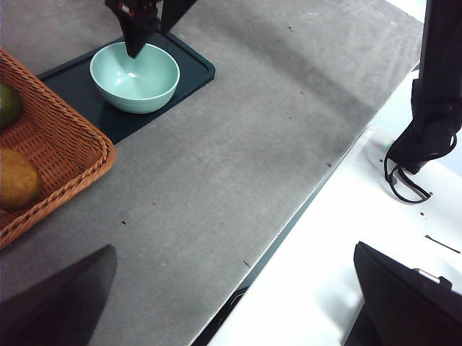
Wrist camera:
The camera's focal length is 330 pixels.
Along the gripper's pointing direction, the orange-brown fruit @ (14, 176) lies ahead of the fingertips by 22 centimetres.
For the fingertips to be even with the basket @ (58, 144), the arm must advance 30 centimetres.
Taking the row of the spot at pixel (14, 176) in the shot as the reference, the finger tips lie below it.
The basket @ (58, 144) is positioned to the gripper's left.
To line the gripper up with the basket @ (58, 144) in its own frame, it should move 23 centimetres left and 4 centimetres down.
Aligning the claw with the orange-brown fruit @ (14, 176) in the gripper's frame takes 23 centimetres left and 5 centimetres down.
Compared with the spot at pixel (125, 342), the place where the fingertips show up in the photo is higher.
